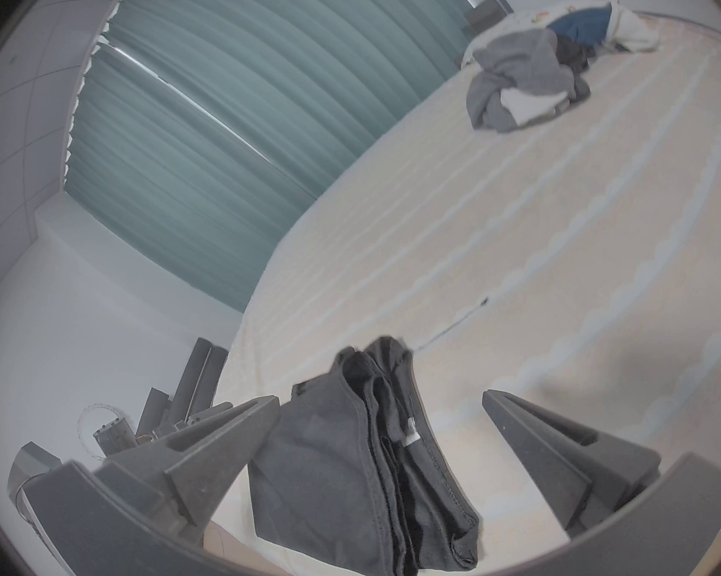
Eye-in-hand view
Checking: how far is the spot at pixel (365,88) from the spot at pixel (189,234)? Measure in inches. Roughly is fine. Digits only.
71
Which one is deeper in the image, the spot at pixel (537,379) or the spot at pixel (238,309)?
spot at pixel (238,309)
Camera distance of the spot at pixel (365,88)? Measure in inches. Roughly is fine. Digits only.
43
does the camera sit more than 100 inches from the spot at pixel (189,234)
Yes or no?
no
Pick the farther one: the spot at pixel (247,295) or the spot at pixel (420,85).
spot at pixel (247,295)
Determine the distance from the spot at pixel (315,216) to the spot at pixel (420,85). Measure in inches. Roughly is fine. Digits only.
43
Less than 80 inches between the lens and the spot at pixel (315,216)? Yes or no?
yes
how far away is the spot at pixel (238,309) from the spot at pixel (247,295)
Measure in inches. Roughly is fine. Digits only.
11
